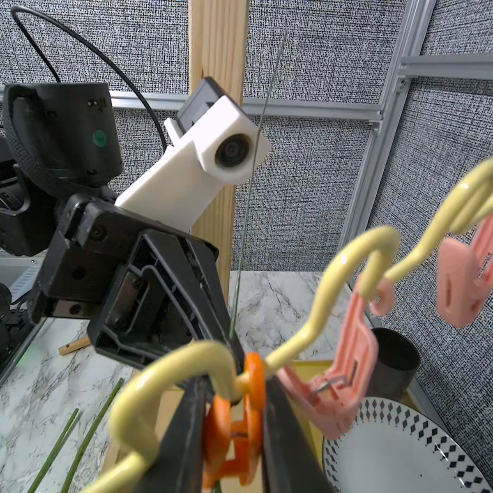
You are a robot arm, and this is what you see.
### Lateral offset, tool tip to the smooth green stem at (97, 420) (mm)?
209 millimeters to the left

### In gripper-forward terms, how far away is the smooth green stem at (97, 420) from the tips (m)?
0.200 meters

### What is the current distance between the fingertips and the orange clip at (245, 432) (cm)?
2.1 centimeters

